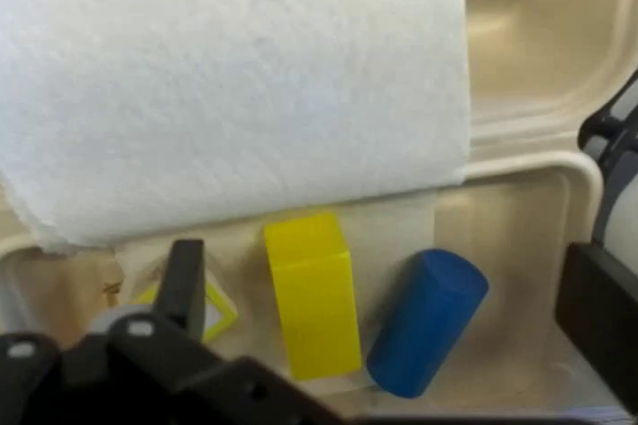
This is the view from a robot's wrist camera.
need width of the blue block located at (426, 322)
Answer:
3.4 centimeters.
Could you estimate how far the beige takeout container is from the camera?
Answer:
23.0 centimeters.
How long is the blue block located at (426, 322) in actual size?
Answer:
6.6 centimeters.
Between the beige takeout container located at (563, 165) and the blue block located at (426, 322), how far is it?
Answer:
8.0 centimeters.
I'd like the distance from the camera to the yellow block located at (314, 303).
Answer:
25.0 centimeters.
